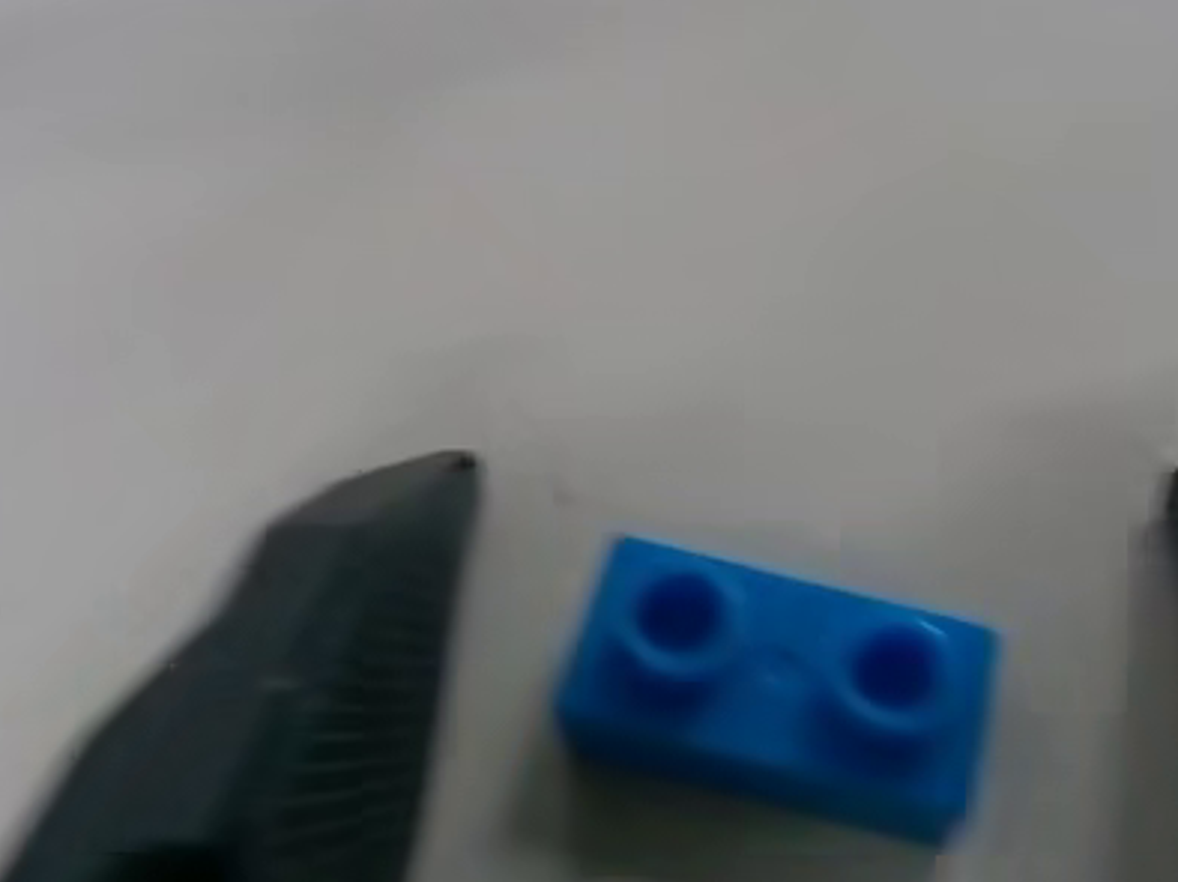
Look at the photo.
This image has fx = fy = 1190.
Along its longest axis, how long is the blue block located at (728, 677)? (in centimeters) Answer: roughly 3.0 cm
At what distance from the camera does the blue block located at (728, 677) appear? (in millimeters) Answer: roughly 85 mm
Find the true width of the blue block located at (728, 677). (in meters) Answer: roughly 0.016 m
